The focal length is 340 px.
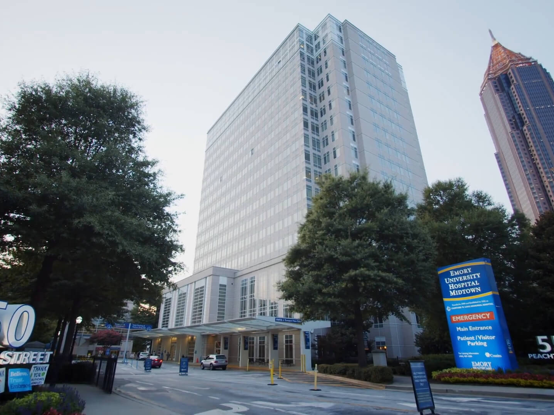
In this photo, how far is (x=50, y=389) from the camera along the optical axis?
35.8 feet

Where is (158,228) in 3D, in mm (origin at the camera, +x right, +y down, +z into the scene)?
(-6022, 1058, 16932)

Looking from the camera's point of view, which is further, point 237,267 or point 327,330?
point 237,267

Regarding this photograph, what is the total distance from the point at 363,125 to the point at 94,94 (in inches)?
1906

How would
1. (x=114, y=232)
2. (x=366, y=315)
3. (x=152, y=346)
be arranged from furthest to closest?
(x=152, y=346), (x=366, y=315), (x=114, y=232)

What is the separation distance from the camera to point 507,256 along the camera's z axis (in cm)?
3000

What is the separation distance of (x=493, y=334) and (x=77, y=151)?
924 inches

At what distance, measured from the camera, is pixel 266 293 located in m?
51.2

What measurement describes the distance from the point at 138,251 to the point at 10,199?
5.15m

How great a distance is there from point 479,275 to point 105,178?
833 inches

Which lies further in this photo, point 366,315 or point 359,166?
point 359,166

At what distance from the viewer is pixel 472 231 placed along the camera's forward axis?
29.5 m

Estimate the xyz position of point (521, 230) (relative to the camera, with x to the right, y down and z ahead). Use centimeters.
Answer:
(2254, 211, 3242)

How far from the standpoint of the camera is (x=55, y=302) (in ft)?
67.4

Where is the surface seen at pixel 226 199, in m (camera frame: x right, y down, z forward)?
(-11.93, -1.94, 78.41)

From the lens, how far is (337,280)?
2381cm

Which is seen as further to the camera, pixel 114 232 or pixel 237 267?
pixel 237 267

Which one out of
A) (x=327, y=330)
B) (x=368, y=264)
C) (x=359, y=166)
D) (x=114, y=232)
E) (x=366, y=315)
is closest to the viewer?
(x=114, y=232)

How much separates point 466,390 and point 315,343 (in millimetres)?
26541

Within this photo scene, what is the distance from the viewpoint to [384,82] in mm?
70880

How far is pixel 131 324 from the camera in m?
49.1

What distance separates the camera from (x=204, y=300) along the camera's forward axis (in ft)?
188

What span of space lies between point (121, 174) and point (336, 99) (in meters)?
50.5
